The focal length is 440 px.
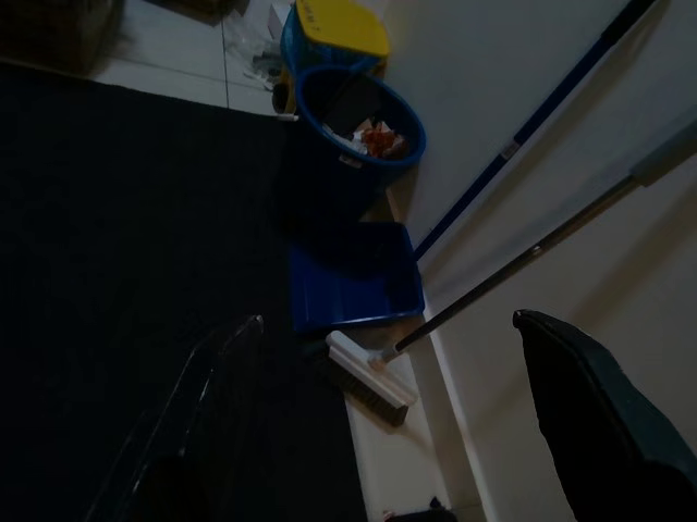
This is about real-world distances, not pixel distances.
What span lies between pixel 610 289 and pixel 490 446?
14.49 inches

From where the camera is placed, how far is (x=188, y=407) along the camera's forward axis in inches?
2.99

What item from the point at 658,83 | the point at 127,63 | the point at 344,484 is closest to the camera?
the point at 658,83

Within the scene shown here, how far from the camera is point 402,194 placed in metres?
1.036

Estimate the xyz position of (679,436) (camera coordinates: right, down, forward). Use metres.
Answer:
(0.053, 0.029, 0.071)

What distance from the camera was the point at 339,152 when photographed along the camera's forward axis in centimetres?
80.1

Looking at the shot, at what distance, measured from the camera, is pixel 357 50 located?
1035 millimetres

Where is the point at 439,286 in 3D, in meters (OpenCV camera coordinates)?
(0.184, 0.063, 0.906)

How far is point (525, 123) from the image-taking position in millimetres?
672

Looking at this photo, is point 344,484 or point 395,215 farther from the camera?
point 395,215

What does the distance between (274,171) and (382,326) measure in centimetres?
39.9

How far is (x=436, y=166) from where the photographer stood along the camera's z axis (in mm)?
918

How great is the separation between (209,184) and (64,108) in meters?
0.295

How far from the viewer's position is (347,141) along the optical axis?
3.114 ft

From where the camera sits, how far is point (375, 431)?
79.7 centimetres

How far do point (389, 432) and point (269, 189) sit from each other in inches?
20.88

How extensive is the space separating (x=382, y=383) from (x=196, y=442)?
0.751 meters

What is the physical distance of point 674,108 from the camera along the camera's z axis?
18.05 inches

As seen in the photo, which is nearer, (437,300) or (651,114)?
(651,114)

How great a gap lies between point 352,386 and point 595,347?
29.52 inches

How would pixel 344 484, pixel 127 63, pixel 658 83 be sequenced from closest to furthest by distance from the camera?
pixel 658 83 < pixel 344 484 < pixel 127 63

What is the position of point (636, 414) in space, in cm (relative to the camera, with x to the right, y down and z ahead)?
(4.7, 2.6, 7.2)

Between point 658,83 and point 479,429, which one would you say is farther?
point 479,429
